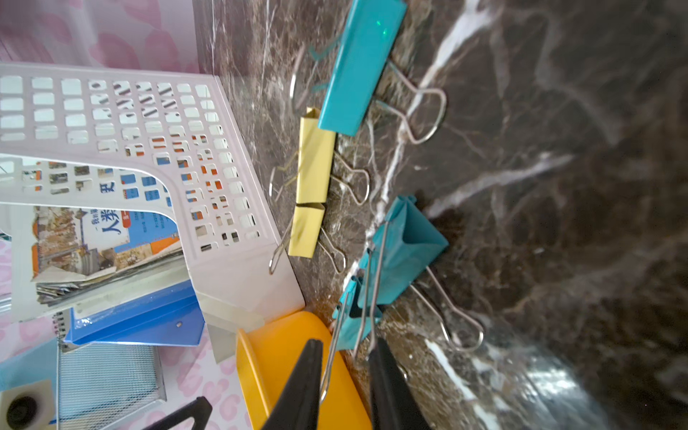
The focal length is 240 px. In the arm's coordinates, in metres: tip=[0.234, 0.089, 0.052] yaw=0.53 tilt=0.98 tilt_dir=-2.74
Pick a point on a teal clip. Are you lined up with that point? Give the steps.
Teal clip: at (405, 249)
Spot straight below the gripper: (417, 308)
Offset right in the image ≈ 0.003 m
Offset up in the image ≈ 0.037 m
Image right, in the arm's axes = (cos(yaw), sin(yaw)) = (cos(0.53), sin(0.53)) = (0.863, 0.506)
Image up, in the arm's axes = (-sin(yaw), cos(yaw)) = (-0.506, 0.863)
Move = offset right × image right + offset up × image up = 0.003 × (0.863, 0.506) + 0.037 × (-0.506, 0.863) = (-0.016, 0.033) m
Target = tip + move = (0.234, 0.089) + (-0.016, 0.033) = (0.218, 0.122) m
Distance to move = √((-0.016)² + 0.033²) = 0.037 m
Lined up (within 0.02 m)? 0.037 ≥ 0.02, so no
